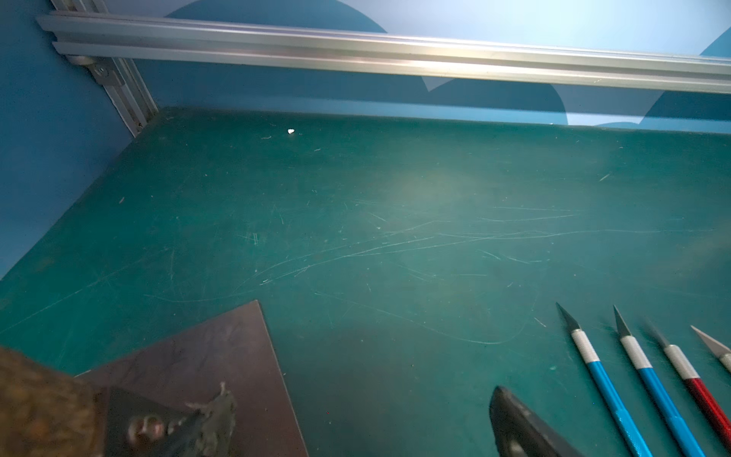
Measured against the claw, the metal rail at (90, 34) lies left.
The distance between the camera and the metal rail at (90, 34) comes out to 252 mm.
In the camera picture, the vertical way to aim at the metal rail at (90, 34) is up.
